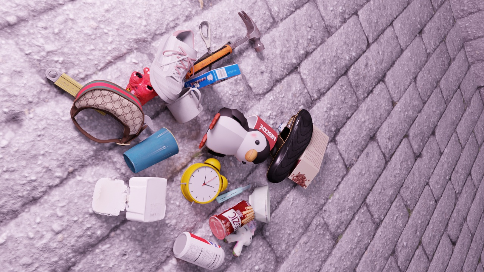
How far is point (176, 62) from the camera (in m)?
0.833
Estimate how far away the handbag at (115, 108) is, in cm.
80.9
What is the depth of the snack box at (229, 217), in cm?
101.9
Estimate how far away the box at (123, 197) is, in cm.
84.1
